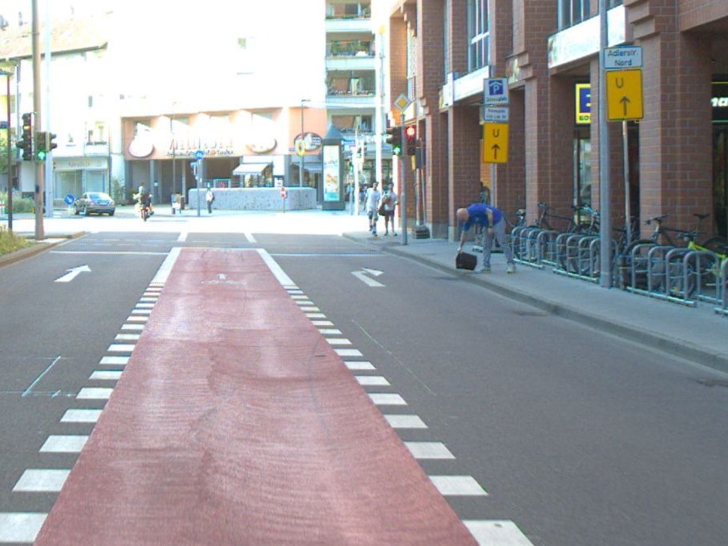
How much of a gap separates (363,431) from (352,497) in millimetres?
1827

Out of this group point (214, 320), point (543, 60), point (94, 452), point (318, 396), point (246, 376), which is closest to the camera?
point (94, 452)

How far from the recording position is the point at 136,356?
472 inches

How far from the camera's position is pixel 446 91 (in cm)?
3728

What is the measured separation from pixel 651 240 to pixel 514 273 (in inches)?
165

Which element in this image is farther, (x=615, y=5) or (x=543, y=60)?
(x=543, y=60)

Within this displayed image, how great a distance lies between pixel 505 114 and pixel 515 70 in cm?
102

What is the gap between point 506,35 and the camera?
31139mm

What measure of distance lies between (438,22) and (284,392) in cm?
3150

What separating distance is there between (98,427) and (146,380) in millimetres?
2073

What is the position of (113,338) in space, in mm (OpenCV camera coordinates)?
(-2595, 653, 13390)

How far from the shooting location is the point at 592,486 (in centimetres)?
712

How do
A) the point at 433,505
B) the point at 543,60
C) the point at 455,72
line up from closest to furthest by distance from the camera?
the point at 433,505, the point at 543,60, the point at 455,72

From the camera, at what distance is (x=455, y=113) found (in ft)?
121

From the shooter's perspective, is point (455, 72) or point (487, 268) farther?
point (455, 72)

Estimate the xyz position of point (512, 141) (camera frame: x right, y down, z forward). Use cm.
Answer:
(345, -294, 3082)

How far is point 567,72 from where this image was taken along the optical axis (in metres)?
26.9

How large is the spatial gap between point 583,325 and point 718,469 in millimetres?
8593

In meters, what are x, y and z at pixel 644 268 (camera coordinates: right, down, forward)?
(3.93, -0.07, 18.83)

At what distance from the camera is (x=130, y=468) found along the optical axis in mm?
7160

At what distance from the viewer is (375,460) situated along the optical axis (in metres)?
7.73

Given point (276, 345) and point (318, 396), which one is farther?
point (276, 345)

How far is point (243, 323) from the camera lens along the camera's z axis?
15.4 metres
